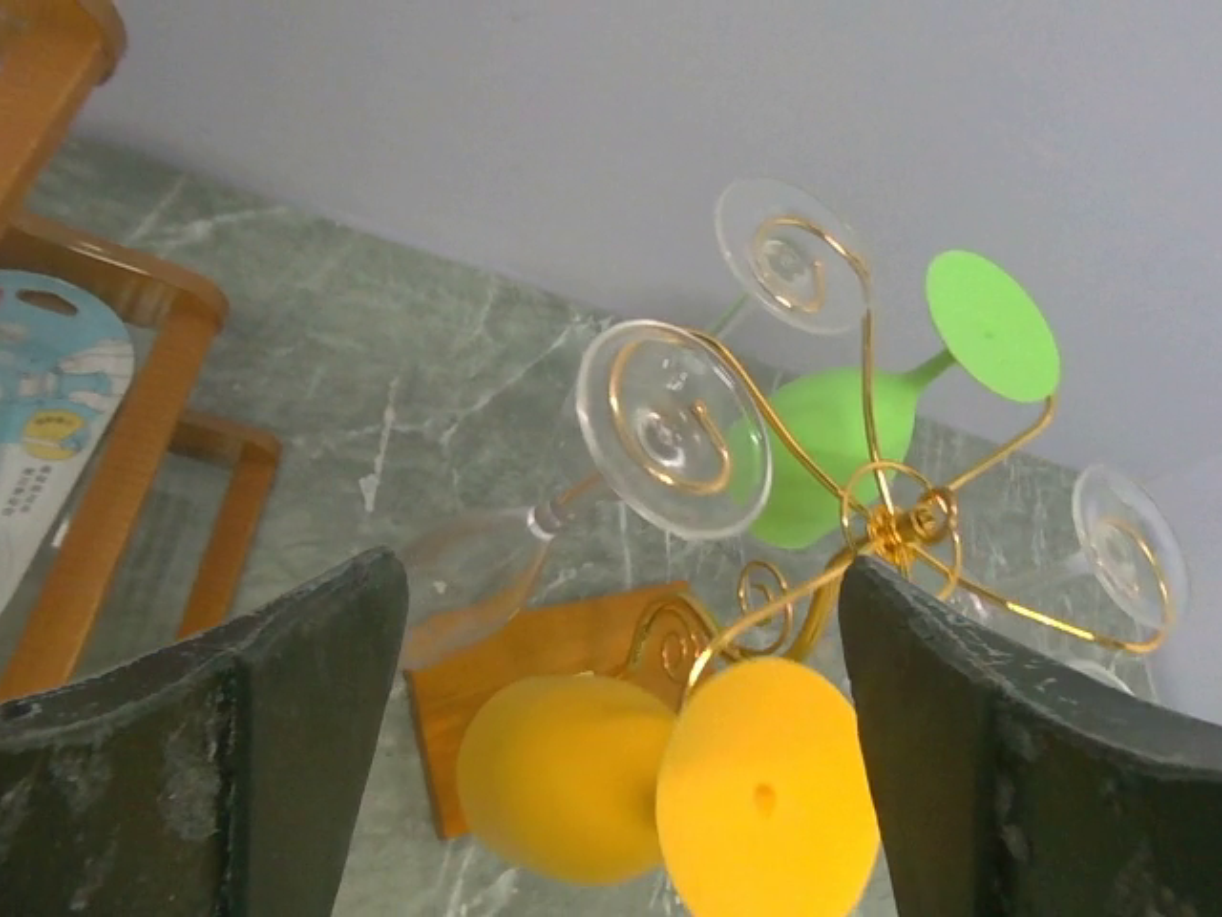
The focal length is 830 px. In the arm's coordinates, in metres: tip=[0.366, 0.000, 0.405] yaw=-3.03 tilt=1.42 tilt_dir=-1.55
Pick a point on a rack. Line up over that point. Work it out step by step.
Rack: at (52, 42)
Spot straight below the gripper: (303, 797)
Offset right in the image ~ -0.149 m
Offset up in the image ~ 0.172 m
Image right, in the arm's axes = (cos(yaw), sin(yaw)) = (cos(-3.03), sin(-3.03)) = (-0.994, -0.111)
Image up, in the arm's axes = (-sin(yaw), cos(yaw)) = (0.111, -0.994)
Move = offset right * image right + offset up * image up = -0.149 * (-0.994, -0.111) + 0.172 * (0.111, -0.994) = (0.167, -0.154) m
New position = tip + move = (0.366, 0.000) + (0.167, -0.154) = (0.533, -0.154) m
Distance to move = sqrt(0.167**2 + (-0.154)**2) = 0.227 m
Already lined up (within 0.02 m)? 0.227 >= 0.02, so no
